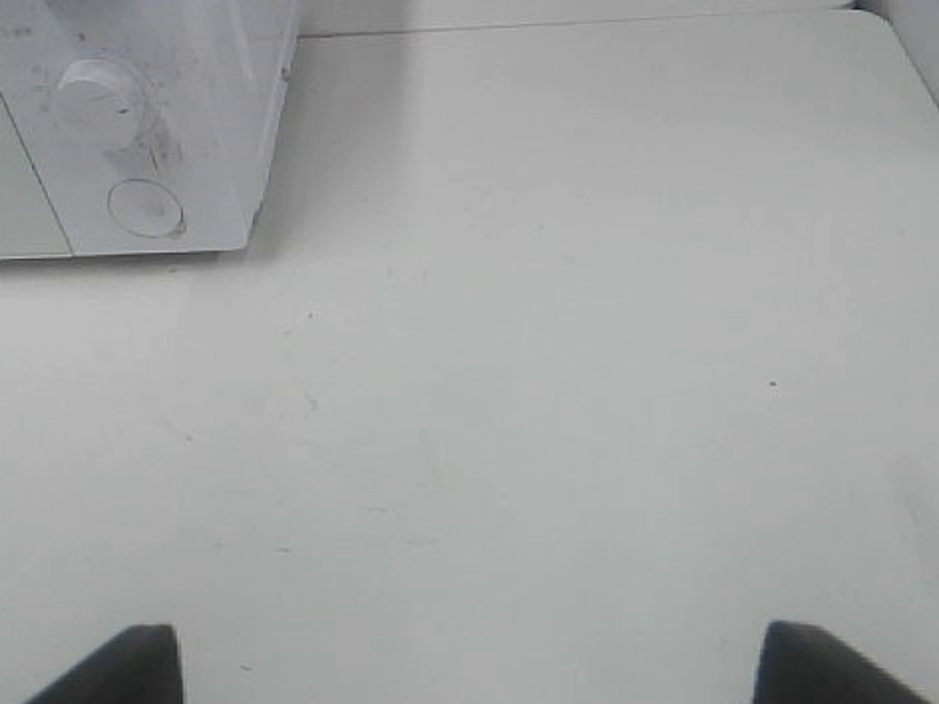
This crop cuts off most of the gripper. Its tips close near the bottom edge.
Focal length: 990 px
How much further along its pointing direction must the tool tip go to reach the level of the microwave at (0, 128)?
1: 222 millimetres
2: 72 millimetres
3: 389 millimetres
4: 126 millimetres
Answer:
3
What's the left-right and up-down distance between where the gripper is pointing and the microwave?
1: 206 millimetres right and 40 millimetres up
2: 206 millimetres left and 40 millimetres down
3: 206 millimetres left and 40 millimetres up
4: 206 millimetres right and 40 millimetres down
Answer:
3
